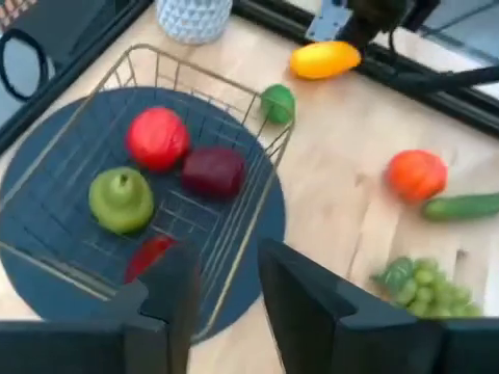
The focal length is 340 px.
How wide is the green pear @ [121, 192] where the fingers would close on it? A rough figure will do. 75 millimetres
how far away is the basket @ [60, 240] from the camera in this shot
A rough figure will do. 415 millimetres
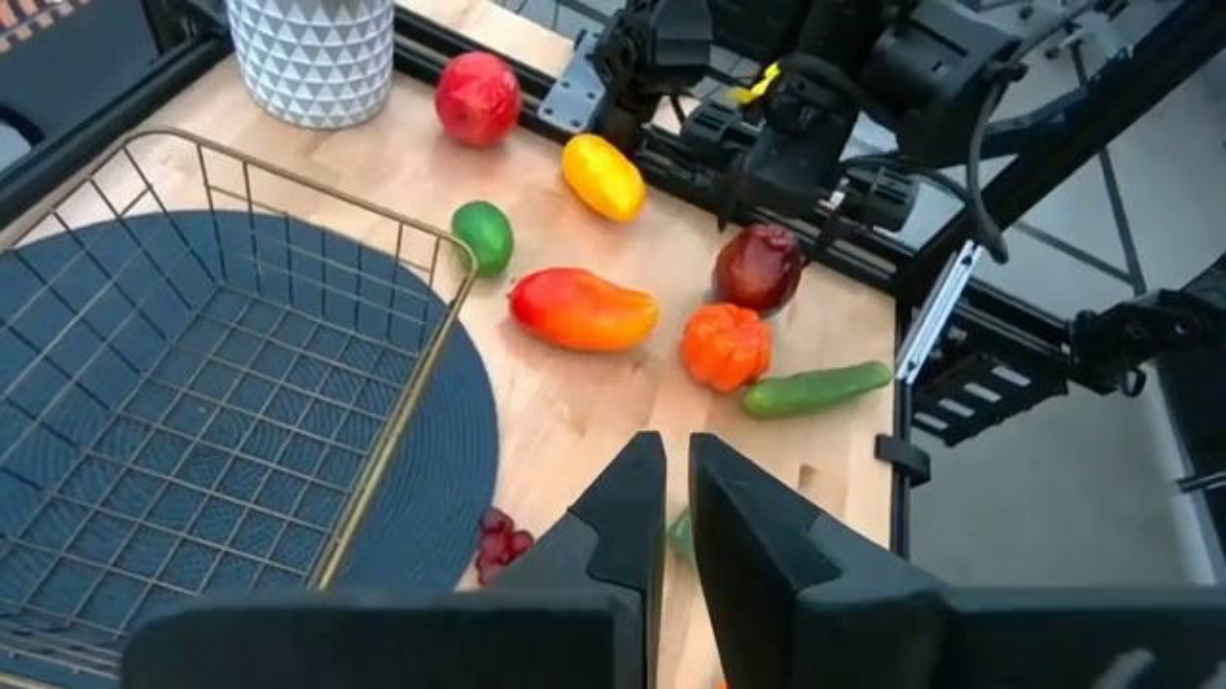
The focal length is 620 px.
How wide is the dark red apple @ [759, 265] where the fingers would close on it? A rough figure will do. 72 millimetres
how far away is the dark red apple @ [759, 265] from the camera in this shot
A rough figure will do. 549 millimetres
